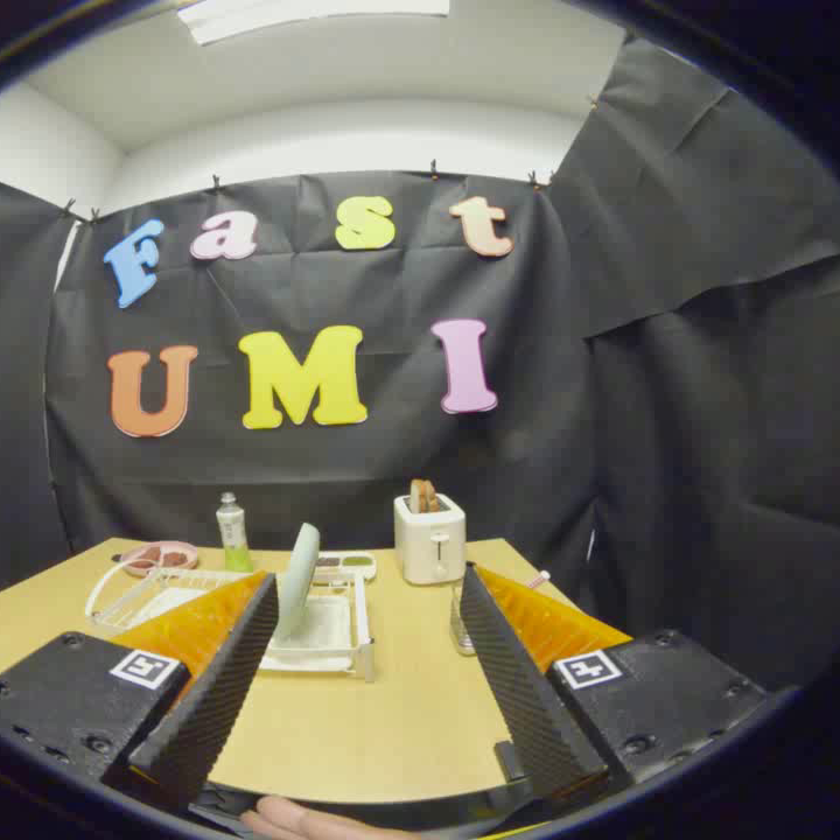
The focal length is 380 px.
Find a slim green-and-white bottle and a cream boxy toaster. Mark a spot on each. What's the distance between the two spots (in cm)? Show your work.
Slim green-and-white bottle: at (232, 533), depth: about 75.8 cm
Cream boxy toaster: at (432, 539), depth: about 68.4 cm
Gap in the image plane: about 42.4 cm
Depth gap = 75.8 - 68.4 = 7.4 cm
Total distance = sqrt(gap in the image plane^2 + depth gap^2) = sqrt(42.4^2 + 7.4^2) = 43.0 cm
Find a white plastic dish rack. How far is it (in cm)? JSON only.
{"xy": [333, 636], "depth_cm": 48.7}
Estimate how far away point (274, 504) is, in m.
1.01
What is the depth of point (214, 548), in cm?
91.5
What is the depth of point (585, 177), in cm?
79.4
